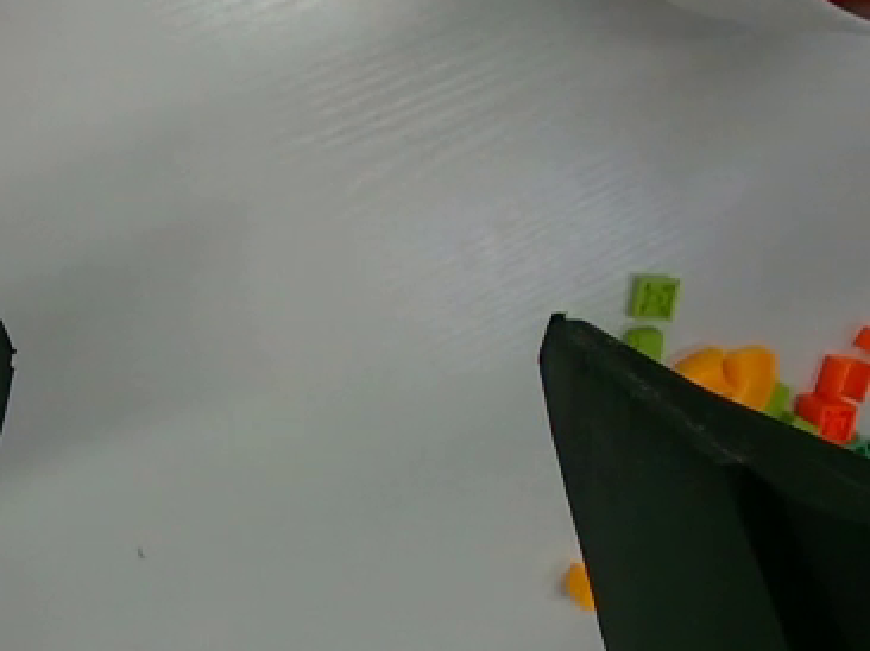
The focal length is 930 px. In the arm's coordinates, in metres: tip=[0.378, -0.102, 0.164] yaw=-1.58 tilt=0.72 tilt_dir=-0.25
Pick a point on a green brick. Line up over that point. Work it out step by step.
Green brick: at (654, 293)
Where the gripper would land: (194, 198)
Offset right in the picture ≈ 0.166 m
Offset up in the picture ≈ -0.042 m
Picture right, in the arm's axes = (cos(yaw), sin(yaw)) = (cos(-1.58), sin(-1.58)) = (-0.009, -1.000)
Picture up, in the arm's axes = (-sin(yaw), cos(yaw)) = (1.000, -0.009)
Move = offset right · picture right + offset up · picture up = 0.166 · (-0.009, -1.000) + (-0.042) · (1.000, -0.009) = (-0.043, -0.166) m
Target = tip + move = (0.378, -0.102) + (-0.043, -0.166) = (0.335, -0.268) m
Length of the move = √((-0.043)² + (-0.166)²) = 0.171 m
Lined up to begin with (within 0.02 m)? 0.171 ≥ 0.02, so no
